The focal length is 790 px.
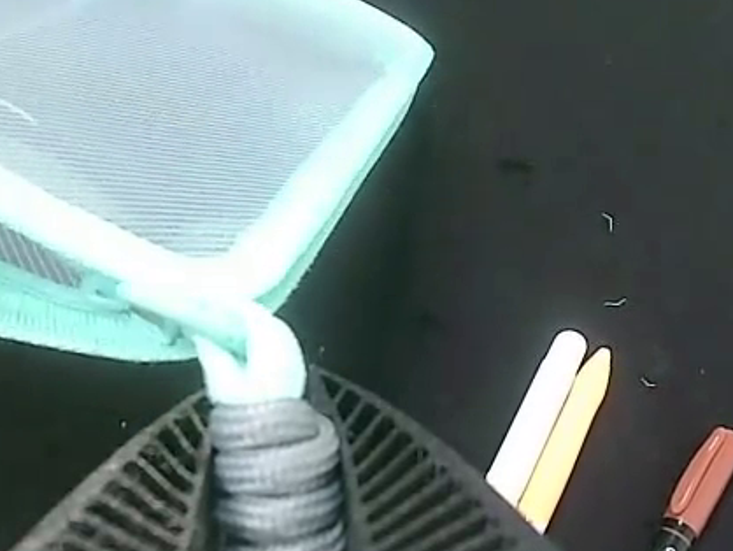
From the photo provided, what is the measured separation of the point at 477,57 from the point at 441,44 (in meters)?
0.016

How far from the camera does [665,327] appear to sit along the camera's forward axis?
28.8cm

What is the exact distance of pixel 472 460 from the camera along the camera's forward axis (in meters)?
0.254

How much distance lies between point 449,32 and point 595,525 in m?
0.200

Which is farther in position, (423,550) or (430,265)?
(430,265)

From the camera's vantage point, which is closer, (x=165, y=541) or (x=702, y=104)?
(x=165, y=541)

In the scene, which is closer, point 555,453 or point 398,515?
point 398,515

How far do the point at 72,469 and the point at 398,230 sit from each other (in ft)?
0.441

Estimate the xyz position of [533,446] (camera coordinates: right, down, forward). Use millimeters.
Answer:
(55, 56, 256)

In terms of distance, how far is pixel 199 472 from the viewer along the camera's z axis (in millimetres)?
107

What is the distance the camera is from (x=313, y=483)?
0.358 feet

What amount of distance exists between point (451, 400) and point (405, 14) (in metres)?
0.165

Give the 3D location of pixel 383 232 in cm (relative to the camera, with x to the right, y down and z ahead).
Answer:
(0.6, -1.6, 28.6)

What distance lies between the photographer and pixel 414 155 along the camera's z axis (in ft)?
0.991

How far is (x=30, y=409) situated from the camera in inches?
9.38

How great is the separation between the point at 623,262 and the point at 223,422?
219mm

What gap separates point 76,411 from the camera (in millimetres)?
240

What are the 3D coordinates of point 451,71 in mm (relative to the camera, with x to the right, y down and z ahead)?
(34, -82, 322)

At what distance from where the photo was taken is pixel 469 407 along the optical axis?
0.262 metres

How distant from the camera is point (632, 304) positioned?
29.0 centimetres

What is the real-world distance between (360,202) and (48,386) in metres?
0.123
